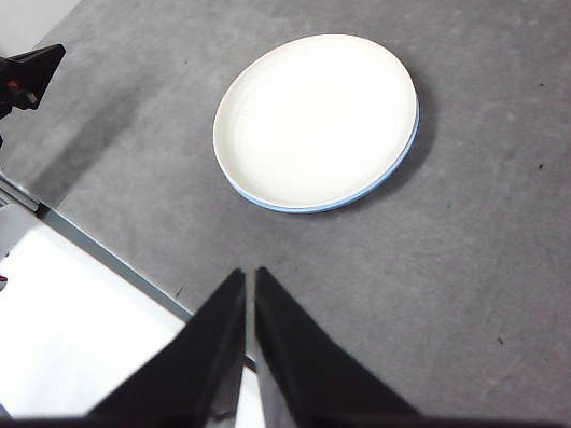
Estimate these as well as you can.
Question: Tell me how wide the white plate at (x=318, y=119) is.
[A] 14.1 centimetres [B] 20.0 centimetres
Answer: [B]

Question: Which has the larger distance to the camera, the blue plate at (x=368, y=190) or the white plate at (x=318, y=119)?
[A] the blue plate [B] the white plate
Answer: [B]

